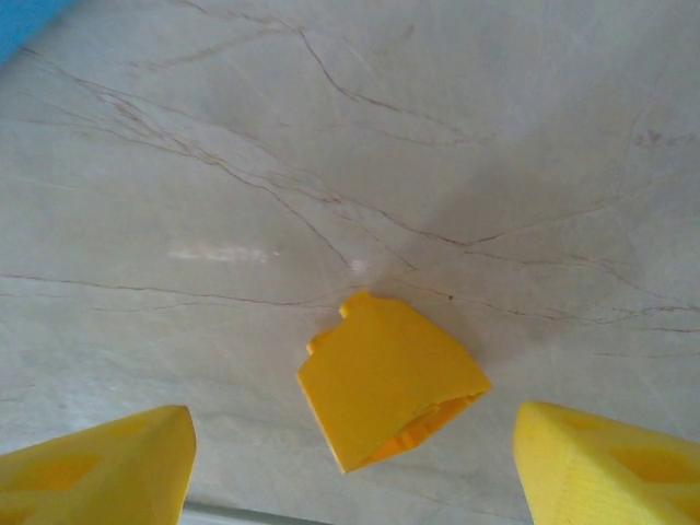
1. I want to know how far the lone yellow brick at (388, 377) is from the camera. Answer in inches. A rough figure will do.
4 inches
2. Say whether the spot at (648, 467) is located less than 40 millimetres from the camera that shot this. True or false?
false
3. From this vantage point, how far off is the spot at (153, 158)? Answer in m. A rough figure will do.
0.11 metres
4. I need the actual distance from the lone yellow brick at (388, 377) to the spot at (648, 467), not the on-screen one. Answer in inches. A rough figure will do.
2 inches
